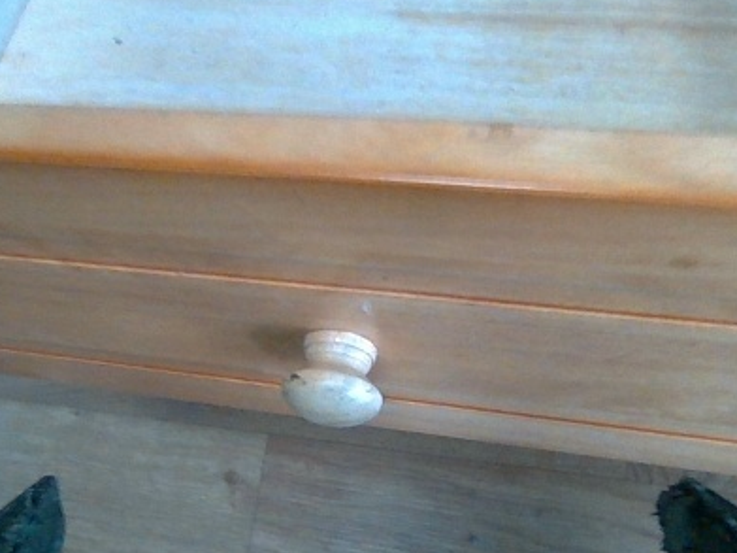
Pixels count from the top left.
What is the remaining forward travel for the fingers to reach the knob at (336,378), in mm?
~70mm.
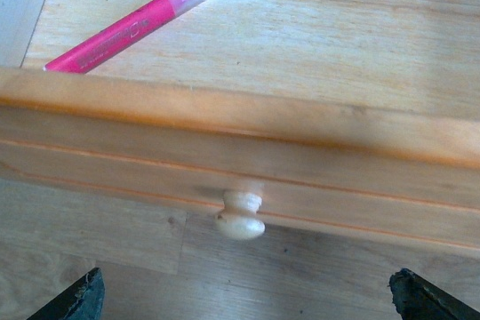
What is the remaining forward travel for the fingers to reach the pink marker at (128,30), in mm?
~181mm.
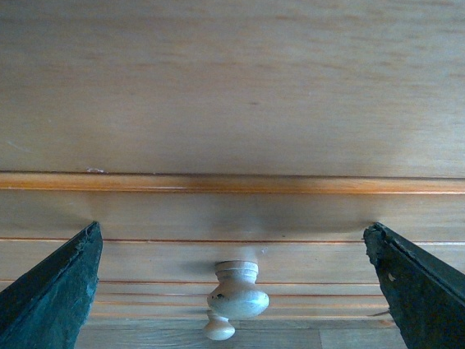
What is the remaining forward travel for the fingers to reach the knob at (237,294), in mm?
~8mm.
